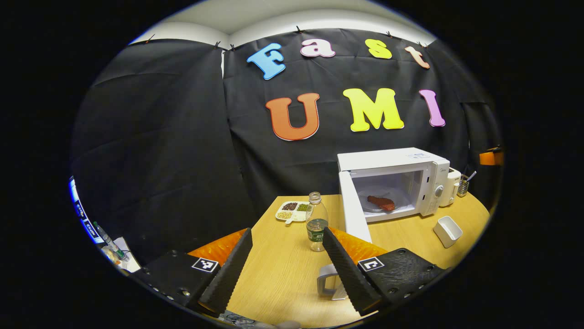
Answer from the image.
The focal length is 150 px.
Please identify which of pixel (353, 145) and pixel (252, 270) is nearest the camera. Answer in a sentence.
That would be pixel (252, 270).

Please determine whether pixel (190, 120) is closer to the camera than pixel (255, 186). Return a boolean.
true

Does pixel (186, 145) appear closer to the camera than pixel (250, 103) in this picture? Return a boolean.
true

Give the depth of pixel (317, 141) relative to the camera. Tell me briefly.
Approximately 0.754 meters.

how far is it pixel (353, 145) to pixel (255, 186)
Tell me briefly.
Best guess: 0.625 meters.

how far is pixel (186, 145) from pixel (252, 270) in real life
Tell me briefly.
approx 0.630 meters

